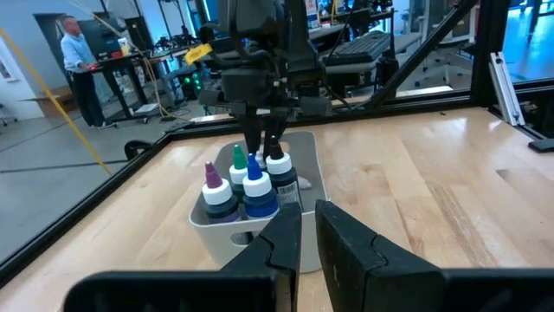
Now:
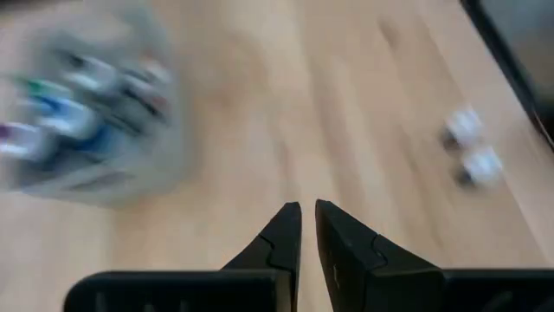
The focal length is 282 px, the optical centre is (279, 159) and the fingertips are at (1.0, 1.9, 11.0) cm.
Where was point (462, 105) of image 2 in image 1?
out of view
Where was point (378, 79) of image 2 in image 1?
[497, 199]
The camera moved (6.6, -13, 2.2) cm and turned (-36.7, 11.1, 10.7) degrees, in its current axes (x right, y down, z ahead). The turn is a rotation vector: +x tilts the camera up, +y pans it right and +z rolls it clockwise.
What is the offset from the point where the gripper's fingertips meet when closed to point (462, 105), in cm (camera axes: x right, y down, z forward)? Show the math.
Match in image 1: out of view, so can't triangulate
Estimated depth ≈ 27.5 cm
Right of the camera ≈ 18.2 cm
Down from the camera ≈ -5.3 cm
Offset = (right, down, depth) - fingertips = (18.2, -5.3, 27.5) - (1.0, 1.9, 11.0) = (17.2, -7.2, 16.5) cm
Between the fingers? no
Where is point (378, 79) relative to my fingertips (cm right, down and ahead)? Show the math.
Match in image 1: (497, 199)
Lens distortion: small
Corrected for the turn = (497, 199) rotated by (36.7, -11.1, -10.7) degrees = (433, -28)
Shift in y = -28 - 79 = -107 px
Pixels from centre = -28 - 159 = -187 px
Depth = (focal length * move down - pixels from centre * move ahead) / shift = (282 * (-13) - (-187) * 2.2) / (-107) = (-3666 - (-411.4)) / (-107) = -3254.6 / (-107) = 30.4 cm
Right of the camera ≈ 10.9 cm
Down from the camera ≈ -8.7 cm
Offset = (right, down, depth) - fingertips = (10.9, -8.7, 30.4) - (1.0, 1.9, 11.0) = (9.9, -10.6, 19.4) cm
Between the fingers? no
